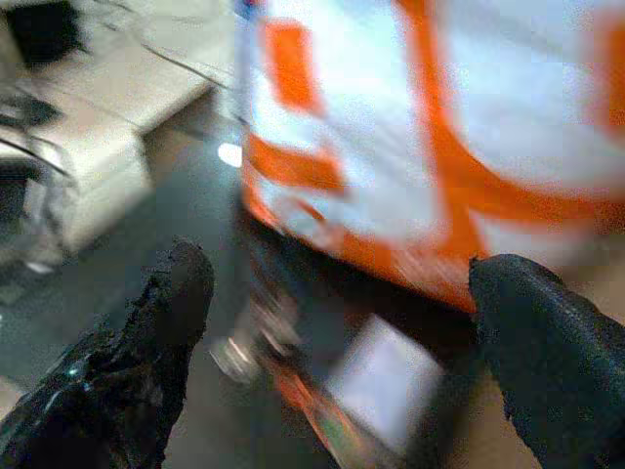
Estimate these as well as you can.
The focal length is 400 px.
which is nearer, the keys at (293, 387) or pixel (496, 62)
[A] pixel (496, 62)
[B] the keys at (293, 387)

[A]

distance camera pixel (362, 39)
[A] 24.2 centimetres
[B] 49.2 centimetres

[A]

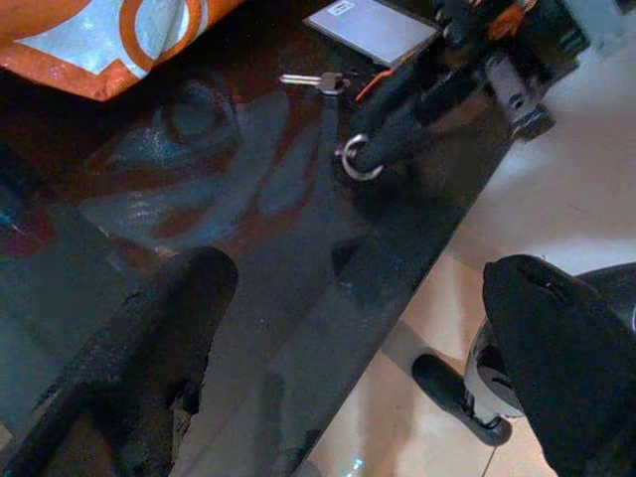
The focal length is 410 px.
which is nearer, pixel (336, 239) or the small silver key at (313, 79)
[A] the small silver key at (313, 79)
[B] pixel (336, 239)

[B]

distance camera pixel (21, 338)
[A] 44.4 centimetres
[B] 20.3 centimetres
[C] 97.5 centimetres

[B]

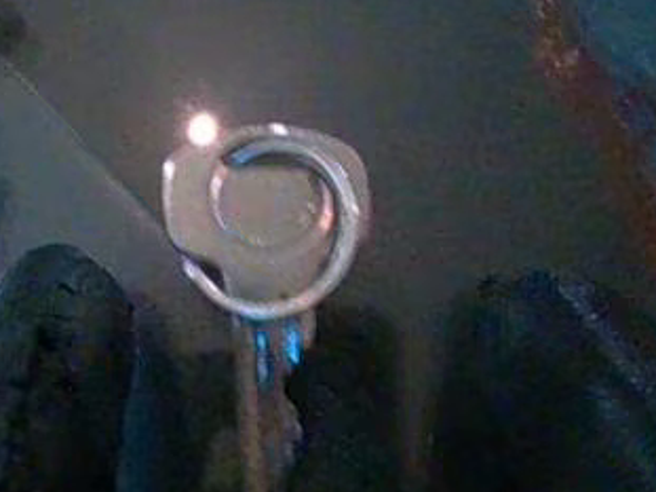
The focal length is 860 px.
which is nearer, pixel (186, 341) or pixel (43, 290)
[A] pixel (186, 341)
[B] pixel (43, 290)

[B]

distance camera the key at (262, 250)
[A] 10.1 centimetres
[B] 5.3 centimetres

[A]

